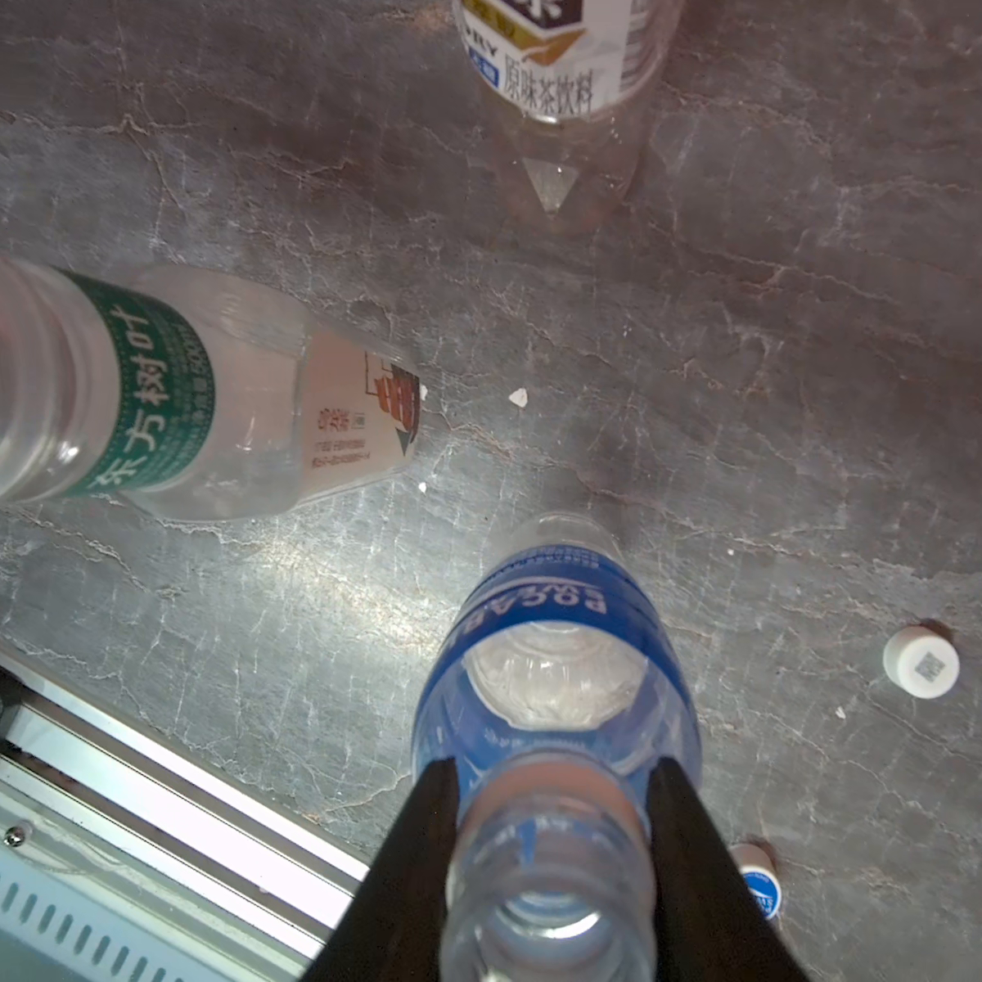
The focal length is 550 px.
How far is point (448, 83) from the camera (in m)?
0.26
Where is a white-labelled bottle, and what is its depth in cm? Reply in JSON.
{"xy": [568, 59], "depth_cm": 13.7}
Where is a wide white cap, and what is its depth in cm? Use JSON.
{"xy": [916, 656], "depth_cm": 26.4}
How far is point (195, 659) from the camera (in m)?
0.28
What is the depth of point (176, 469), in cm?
11.9
